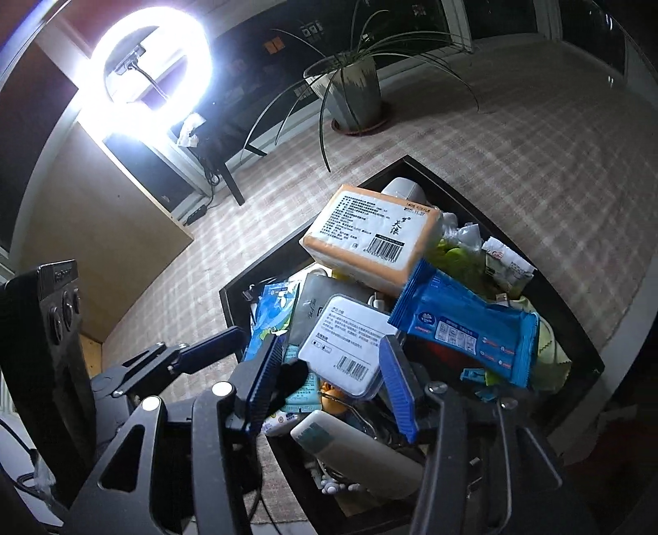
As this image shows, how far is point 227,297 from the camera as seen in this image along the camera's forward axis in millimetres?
315

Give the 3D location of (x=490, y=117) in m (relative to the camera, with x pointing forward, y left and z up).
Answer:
(0.330, -0.297, 0.290)

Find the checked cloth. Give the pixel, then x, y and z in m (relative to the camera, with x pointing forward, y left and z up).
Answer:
[514,165], at (0.279, -0.278, 0.163)

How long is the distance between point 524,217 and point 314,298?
0.282 m

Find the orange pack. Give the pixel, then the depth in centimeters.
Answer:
[370, 243], 21.4 centimeters

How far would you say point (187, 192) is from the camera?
547mm

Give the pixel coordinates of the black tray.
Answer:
(576, 329)

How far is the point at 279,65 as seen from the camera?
1.437 ft

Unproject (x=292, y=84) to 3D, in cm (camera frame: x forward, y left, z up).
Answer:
(48.7, 9.1, 46.3)

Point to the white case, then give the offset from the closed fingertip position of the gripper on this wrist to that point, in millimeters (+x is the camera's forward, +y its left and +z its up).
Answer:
[350,346], offset (48, -14, -16)

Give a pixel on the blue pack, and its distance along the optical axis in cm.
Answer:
(465, 333), 15.8 cm

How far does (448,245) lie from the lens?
9.93 inches

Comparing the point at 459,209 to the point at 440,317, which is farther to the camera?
the point at 459,209

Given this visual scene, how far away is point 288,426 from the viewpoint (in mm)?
192

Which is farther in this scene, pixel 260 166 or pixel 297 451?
pixel 260 166

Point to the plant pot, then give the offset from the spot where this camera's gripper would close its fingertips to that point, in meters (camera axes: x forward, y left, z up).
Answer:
[358,95], offset (0.224, -0.048, 0.342)

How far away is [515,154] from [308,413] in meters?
0.447

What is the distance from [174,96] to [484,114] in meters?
0.566

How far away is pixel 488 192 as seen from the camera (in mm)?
283

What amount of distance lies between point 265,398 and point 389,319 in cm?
11.3

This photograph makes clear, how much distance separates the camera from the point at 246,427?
6.0cm

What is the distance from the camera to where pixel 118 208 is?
1.196 feet

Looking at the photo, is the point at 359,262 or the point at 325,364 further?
the point at 359,262
